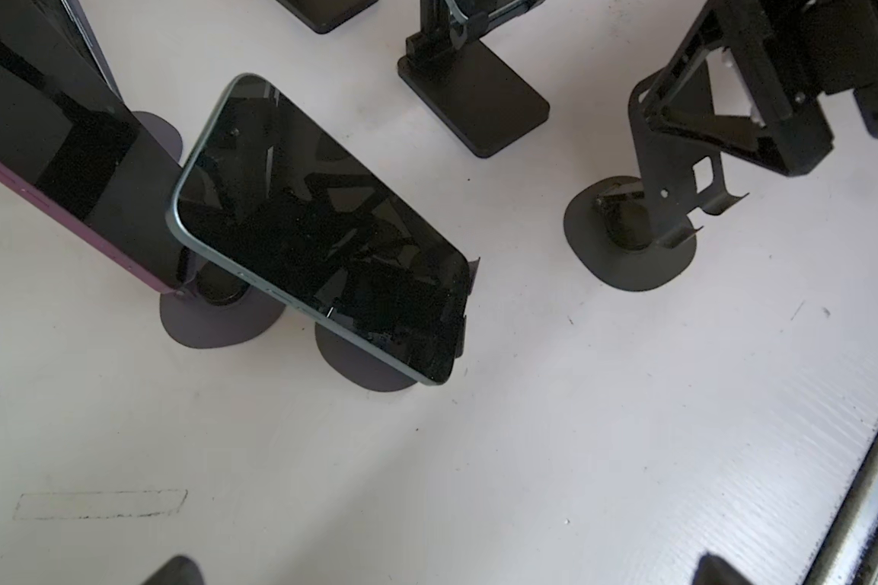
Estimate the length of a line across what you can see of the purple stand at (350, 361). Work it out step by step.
Physical size ~ 5.9 cm
Opposite edges: (315, 340), (398, 390)
Size in pixels = sqrt((398 - 315)**2 + (390 - 340)**2) = 97 px
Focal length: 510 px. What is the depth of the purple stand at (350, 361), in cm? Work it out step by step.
Depth = focal length * physical size / size in pixels = 510 * 5.9 / 97 = 31.0 cm
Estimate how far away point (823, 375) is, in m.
0.297
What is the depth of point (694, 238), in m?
0.337
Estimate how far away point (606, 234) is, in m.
0.340
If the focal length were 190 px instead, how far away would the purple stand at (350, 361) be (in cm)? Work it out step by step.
Depth = focal length * physical size / size in pixels = 190 * 5.9 / 97 = 11.6 cm
